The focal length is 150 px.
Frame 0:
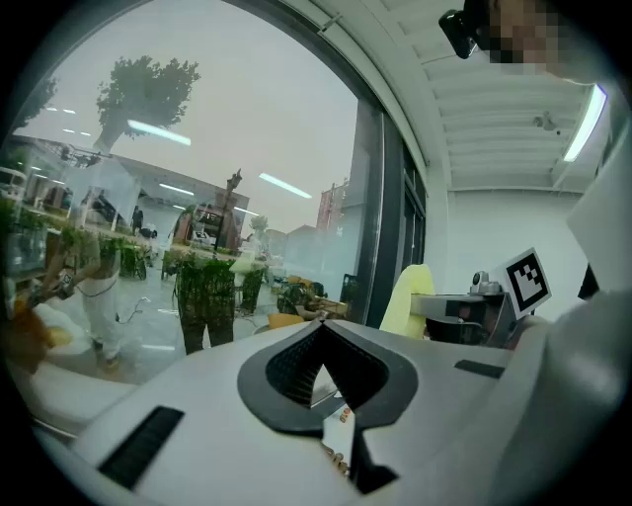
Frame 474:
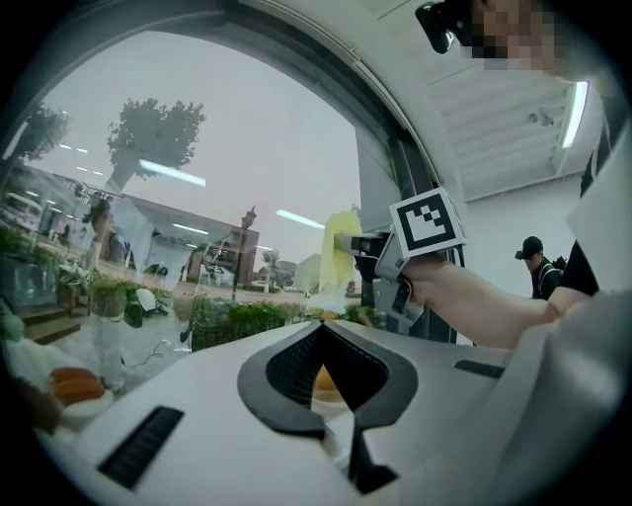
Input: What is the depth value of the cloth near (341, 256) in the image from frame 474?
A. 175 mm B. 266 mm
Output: B
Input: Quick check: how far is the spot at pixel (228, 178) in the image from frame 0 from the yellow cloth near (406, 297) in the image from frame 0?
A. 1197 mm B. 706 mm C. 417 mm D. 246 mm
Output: B
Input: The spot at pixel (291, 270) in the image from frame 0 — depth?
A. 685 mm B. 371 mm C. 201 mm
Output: A
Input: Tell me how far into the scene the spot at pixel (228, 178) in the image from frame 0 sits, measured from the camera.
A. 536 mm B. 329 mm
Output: A
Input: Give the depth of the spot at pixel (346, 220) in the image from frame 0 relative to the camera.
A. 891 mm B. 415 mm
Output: A
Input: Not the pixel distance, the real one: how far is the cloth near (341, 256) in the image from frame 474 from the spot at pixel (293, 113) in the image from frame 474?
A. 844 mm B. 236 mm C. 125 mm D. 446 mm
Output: A
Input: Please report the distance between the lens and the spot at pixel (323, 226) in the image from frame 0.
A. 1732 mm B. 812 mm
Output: B
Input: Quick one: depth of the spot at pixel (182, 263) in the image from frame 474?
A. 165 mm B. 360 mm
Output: B
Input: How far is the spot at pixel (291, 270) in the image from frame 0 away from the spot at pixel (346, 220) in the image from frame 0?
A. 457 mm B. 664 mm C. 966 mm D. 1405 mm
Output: A
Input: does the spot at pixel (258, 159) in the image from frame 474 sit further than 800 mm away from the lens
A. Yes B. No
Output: B
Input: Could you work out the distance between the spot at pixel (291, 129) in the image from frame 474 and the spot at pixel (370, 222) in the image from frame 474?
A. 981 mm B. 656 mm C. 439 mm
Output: B
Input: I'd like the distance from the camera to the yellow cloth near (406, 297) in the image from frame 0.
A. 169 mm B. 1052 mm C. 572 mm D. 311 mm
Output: A
